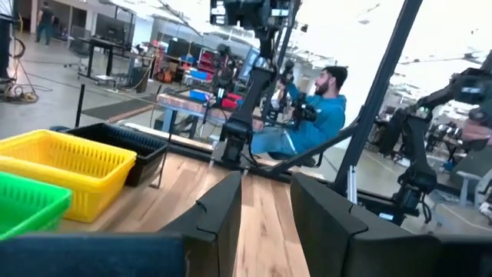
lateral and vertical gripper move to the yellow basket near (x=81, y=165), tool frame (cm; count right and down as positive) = -27.9, 11.7
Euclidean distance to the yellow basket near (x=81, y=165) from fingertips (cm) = 40.0
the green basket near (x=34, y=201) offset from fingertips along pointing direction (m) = 0.127
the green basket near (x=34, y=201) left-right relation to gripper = left
